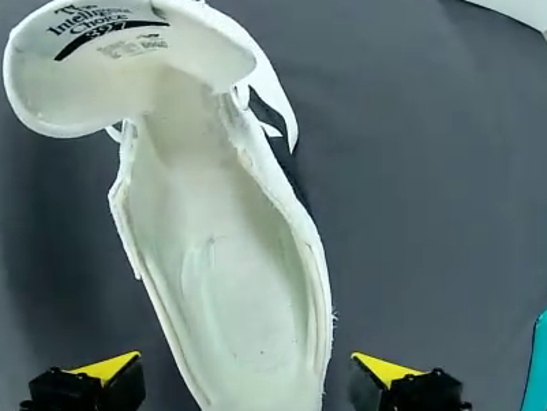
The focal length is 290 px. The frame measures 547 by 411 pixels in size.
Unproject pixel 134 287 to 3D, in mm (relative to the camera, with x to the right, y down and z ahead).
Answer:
(-105, 59, 191)

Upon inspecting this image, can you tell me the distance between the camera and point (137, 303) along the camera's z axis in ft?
0.623

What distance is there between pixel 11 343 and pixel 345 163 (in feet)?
1.197

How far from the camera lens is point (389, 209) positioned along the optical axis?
8.11 inches

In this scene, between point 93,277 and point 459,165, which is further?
point 459,165

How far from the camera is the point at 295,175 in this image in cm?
20.6

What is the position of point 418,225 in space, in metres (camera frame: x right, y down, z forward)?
(0.114, 0.012, 0.206)

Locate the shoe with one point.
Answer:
(227,273)

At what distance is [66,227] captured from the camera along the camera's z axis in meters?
0.195

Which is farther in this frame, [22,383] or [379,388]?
[22,383]

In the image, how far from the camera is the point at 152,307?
0.190m

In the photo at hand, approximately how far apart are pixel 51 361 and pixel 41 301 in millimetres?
60

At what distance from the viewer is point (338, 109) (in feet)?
0.703

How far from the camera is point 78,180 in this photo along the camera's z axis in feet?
0.656

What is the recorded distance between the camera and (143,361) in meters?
0.184

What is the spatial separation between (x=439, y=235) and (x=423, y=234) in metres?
0.017

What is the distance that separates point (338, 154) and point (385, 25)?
0.524ft
